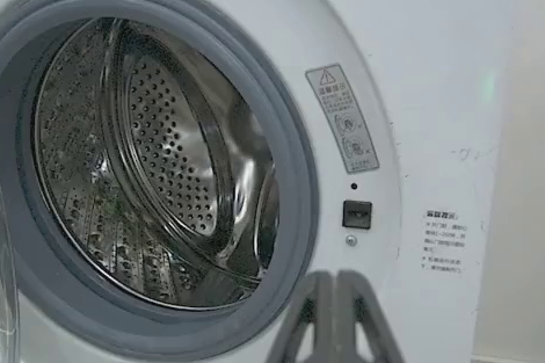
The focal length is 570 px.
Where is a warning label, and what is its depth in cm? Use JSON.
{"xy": [329, 82], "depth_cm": 40.8}
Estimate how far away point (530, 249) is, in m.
0.903
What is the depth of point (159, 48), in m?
0.796
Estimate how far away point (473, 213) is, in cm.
39.7
